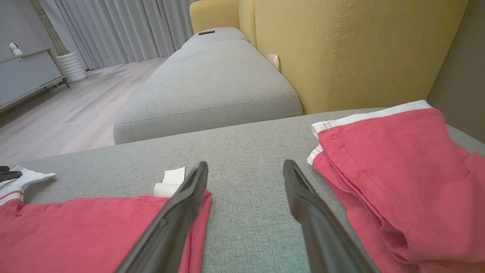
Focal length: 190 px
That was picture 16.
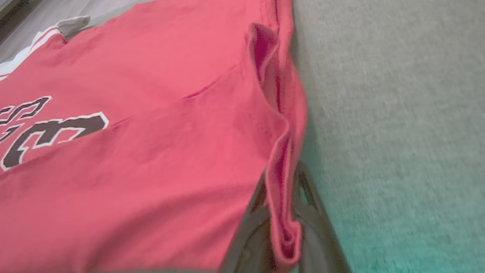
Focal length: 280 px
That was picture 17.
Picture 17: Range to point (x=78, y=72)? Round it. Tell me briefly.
Roughly 0.24 m.
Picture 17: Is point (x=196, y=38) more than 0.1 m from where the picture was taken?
yep
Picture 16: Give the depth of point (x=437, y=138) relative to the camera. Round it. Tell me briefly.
Close to 0.17 m.
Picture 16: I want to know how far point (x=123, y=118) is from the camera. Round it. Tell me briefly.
Roughly 0.51 m from the viewpoint.
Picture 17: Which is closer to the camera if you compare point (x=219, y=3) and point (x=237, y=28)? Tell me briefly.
It looks like point (x=237, y=28) is nearer.
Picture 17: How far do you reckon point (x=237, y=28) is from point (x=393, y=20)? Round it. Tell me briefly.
My estimate is 0.10 m.
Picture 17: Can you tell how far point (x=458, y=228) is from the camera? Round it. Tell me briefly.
Roughly 0.08 m from the viewpoint.
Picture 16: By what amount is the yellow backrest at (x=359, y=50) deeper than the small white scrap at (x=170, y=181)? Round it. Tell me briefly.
0.17 m, approximately.
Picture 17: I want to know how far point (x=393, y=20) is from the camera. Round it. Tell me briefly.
0.15 m, roughly.
